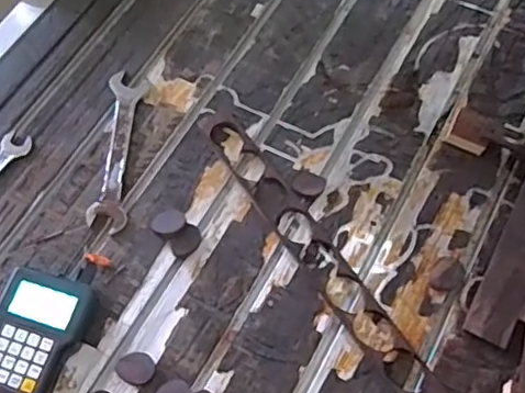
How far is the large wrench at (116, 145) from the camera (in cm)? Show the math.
Edge pixels: (135, 86), (111, 235)
Actual size parallel to the image plane ≈ 20.5 cm
Apparent size = sqrt((135 - 111)^2 + (235 - 86)^2) = 151 px
Focal length ≈ 640 px
Distance from the camera = focal length * actual size / apparent size = 640 * 20.5 / 151 = 86.9 cm
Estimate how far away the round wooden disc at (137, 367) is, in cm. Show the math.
Edge pixels: (114, 369), (155, 369)
Actual size parallel to the image plane ≈ 4.7 cm
Apparent size = 155 - 114 = 41 px
Distance from the camera = focal length * actual size / apparent size = 640 * 4.7 / 41 = 73.4 cm
